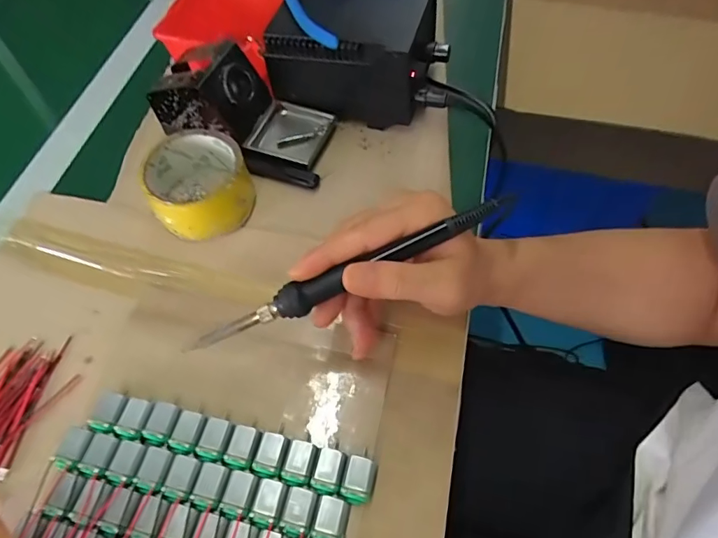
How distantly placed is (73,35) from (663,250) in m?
1.03

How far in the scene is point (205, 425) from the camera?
315mm

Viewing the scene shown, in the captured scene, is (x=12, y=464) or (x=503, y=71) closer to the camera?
(x=12, y=464)

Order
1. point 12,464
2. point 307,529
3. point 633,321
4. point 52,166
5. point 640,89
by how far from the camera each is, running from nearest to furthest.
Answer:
point 307,529 < point 12,464 < point 633,321 < point 52,166 < point 640,89

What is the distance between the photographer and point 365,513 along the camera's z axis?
29.9 centimetres

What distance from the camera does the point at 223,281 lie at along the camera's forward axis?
15.24 inches

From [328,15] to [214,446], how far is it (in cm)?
43.4

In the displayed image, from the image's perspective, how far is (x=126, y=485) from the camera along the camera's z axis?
29.5 centimetres

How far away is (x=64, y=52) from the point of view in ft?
2.98

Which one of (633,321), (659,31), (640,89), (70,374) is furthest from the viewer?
(640,89)

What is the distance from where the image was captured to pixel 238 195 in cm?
40.0

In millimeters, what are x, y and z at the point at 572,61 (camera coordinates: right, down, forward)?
(407, -398, 929)

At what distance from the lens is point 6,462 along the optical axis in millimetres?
314

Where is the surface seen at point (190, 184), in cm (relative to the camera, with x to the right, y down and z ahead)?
(-15.6, -7.8, 43.7)

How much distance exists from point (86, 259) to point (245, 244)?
0.14 m

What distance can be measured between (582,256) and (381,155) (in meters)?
0.20

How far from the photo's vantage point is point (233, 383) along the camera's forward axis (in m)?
0.34

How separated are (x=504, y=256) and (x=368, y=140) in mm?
196

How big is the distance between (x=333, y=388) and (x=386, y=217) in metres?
0.13

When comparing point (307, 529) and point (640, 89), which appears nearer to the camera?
point (307, 529)

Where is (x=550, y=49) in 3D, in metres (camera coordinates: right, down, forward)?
(0.357, -0.409, 0.905)

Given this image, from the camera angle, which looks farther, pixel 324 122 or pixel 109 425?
pixel 324 122

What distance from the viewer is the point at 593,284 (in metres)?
0.38
